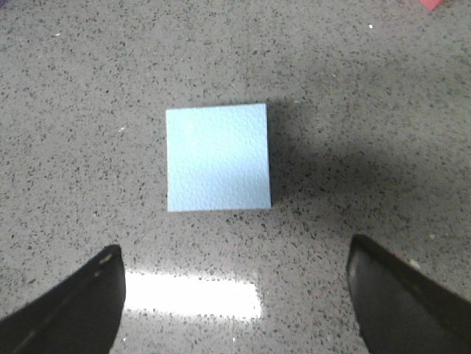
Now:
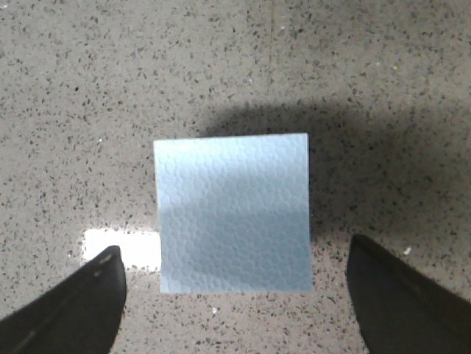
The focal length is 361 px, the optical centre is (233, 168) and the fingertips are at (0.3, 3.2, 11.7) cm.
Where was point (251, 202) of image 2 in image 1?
[229, 149]
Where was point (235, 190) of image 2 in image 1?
[219, 141]
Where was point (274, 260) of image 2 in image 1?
[244, 186]
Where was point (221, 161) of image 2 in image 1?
[210, 122]
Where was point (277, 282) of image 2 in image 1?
[246, 201]
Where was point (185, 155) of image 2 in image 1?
[186, 119]
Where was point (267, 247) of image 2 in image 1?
[240, 178]
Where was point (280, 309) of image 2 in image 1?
[255, 253]
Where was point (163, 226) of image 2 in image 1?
[170, 165]
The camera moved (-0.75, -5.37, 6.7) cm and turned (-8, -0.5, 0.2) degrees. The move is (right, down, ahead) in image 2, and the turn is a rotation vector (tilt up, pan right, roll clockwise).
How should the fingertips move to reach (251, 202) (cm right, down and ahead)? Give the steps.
Match in image 1: (229, 149)
Lens distortion: small
Corrected for the turn = (229, 149) rotated by (8, 0.5, -0.2) degrees = (232, 98)
Shift in y = 98 - 202 = -104 px
Pixels from centre = 98 - 168 = -70 px
Depth = (focal length · move down - pixels from centre · move ahead) / shift = (361 · (-5.37) - (-70) · 6.7) / (-104) = (-1938.57 - (-469)) / (-104) = -1469.57 / (-104) = 14.1 cm
Right of the camera = (x - centre x) · depth / focal length = (251 - 233) · 14.1 / 361 = 0.7 cm
Down from the camera = (y - centre y) · depth / focal length = (202 - 168) · 14.1 / 361 = 1.3 cm
Offset = (right, down, depth) - fingertips = (0.7, 1.3, 14.1) - (0.3, 3.2, 11.7) = (0.4, -1.9, 2.4) cm
Would closing now pinch that exact spot? no
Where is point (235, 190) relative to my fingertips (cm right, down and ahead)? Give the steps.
Match in image 1: (219, 141)
Lens distortion: small
Corrected for the turn = (219, 141) rotated by (8, 0.5, -0.2) degrees = (222, 90)
Shift in y = 90 - 190 = -100 px
Pixels from centre = 90 - 168 = -78 px
Depth = (focal length · move down - pixels from centre · move ahead) / shift = (361 · (-5.37) - (-78) · 6.7) / (-100) = (-1938.57 - (-522.6)) / (-100) = -1415.97 / (-100) = 14.2 cm
Right of the camera = (x - centre x) · depth / focal length = (235 - 233) · 14.2 / 361 = 0.1 cm
Down from the camera = (y - centre y) · depth / focal length = (190 - 168) · 14.2 / 361 = 0.9 cm
Offset = (right, down, depth) - fingertips = (0.1, 0.9, 14.2) - (0.3, 3.2, 11.7) = (-0.2, -2.3, 2.5) cm
Would closing now pinch that exact spot? no
